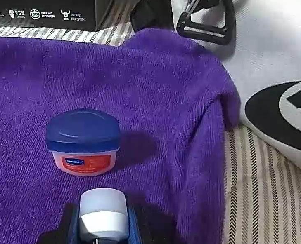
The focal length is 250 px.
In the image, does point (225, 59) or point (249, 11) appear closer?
point (249, 11)

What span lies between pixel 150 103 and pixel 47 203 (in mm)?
88

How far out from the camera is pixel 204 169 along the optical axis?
0.120 m

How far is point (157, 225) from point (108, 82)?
0.315 feet

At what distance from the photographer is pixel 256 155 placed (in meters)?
0.170

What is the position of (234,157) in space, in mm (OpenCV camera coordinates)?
(58, 23, 167)

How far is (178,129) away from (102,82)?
5.9cm

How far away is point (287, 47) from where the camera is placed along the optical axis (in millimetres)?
118

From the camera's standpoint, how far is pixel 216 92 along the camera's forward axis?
0.139 meters

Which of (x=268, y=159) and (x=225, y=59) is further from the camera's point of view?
(x=268, y=159)

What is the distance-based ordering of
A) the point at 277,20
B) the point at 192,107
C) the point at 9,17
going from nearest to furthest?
1. the point at 277,20
2. the point at 192,107
3. the point at 9,17

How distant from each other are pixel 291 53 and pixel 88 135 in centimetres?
11.4

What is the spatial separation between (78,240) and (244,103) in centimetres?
12.7

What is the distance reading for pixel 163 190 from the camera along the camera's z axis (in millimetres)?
136

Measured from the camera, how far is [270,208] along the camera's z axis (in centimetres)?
14.5

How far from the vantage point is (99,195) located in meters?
0.109

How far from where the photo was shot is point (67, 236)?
8.1 cm

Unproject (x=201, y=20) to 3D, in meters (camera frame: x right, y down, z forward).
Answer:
(0.031, -0.059, 0.137)

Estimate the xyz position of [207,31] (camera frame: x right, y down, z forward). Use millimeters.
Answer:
(34, -51, 135)

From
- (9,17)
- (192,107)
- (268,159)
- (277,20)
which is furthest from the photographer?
(9,17)

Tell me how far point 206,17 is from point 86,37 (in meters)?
0.142

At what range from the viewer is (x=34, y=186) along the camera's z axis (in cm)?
12.6

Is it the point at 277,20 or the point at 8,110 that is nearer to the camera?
the point at 277,20
